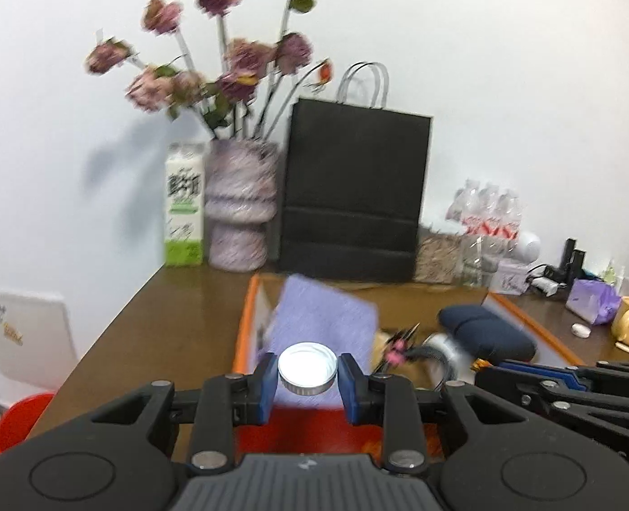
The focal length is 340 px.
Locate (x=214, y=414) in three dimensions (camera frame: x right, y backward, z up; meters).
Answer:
(-0.025, -0.075, -0.039)

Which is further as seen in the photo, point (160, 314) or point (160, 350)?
point (160, 314)

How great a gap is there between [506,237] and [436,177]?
22.1cm

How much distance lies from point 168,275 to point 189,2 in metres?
0.602

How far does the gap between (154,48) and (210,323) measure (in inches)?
24.00

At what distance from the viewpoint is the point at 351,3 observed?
587 millimetres

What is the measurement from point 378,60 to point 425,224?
0.369 meters

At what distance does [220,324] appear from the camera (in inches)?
16.68

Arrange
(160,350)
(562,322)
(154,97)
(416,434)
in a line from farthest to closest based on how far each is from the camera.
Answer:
(562,322) > (154,97) > (160,350) > (416,434)

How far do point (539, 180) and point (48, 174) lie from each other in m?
1.251

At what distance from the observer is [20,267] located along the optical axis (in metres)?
0.674

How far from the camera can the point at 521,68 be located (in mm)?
645

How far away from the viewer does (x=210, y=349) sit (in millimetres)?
363

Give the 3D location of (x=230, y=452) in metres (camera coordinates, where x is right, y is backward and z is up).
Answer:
(-0.017, -0.060, -0.040)

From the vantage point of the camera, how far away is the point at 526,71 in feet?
2.124

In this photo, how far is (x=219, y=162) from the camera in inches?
21.96

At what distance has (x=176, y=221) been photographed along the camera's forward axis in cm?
59.1

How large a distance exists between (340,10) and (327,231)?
49.5 cm

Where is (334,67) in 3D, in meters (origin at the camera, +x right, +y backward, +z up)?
(0.043, -0.631, 0.398)

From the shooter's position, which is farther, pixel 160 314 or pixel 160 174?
pixel 160 174

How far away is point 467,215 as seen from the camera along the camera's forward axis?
27.29 inches

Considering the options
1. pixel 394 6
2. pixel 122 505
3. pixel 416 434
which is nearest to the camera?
pixel 122 505
